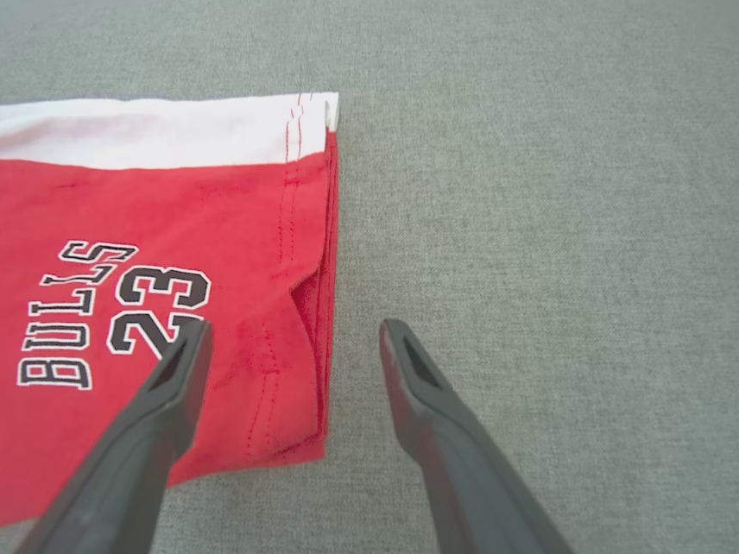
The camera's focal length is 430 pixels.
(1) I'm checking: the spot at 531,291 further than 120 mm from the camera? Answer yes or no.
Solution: yes
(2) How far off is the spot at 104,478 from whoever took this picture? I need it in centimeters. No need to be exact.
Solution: 6 cm
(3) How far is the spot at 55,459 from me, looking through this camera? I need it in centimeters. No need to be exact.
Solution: 11 cm
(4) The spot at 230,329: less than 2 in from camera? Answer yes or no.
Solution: no
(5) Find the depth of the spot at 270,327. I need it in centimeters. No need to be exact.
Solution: 13 cm
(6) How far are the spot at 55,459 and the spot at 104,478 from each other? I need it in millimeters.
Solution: 74 mm
